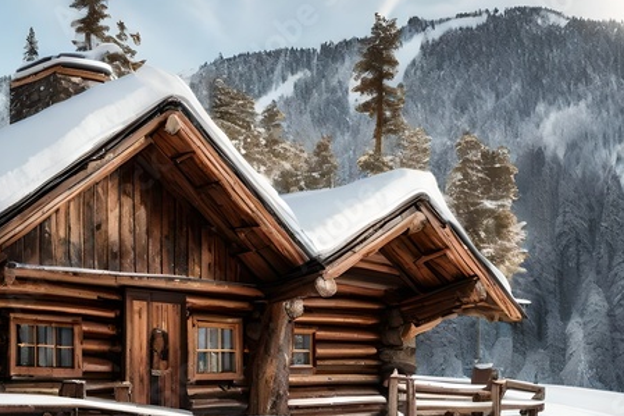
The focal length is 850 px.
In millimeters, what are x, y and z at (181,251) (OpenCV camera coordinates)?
(-1972, 648, 12602)

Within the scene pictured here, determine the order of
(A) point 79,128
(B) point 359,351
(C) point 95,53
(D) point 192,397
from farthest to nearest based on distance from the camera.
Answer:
(C) point 95,53 → (B) point 359,351 → (D) point 192,397 → (A) point 79,128

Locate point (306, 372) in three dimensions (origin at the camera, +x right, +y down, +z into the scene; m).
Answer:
(-0.12, 2.79, 14.44)

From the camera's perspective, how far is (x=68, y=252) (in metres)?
11.2

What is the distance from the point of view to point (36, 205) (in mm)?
9788

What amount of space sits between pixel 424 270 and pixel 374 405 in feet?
8.61

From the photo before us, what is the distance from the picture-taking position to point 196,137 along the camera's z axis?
37.8 feet

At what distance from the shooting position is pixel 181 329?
12.7m

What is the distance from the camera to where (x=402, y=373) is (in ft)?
52.0

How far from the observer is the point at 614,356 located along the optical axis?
72.7 meters

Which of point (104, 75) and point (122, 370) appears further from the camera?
point (104, 75)

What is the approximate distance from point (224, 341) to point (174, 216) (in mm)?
2282

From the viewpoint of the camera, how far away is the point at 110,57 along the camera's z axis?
2626 cm

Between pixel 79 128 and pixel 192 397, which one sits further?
pixel 192 397

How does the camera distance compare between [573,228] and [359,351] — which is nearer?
[359,351]

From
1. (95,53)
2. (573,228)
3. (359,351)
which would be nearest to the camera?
(359,351)

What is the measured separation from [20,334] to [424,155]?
35.9 meters

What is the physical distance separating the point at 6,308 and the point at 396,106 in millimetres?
25758

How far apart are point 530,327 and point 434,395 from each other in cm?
6146

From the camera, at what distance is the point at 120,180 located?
12.0m

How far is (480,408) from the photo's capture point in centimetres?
1587

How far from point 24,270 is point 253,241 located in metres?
3.61

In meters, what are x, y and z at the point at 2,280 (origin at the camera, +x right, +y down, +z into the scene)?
(-3.70, 0.86, 9.78)
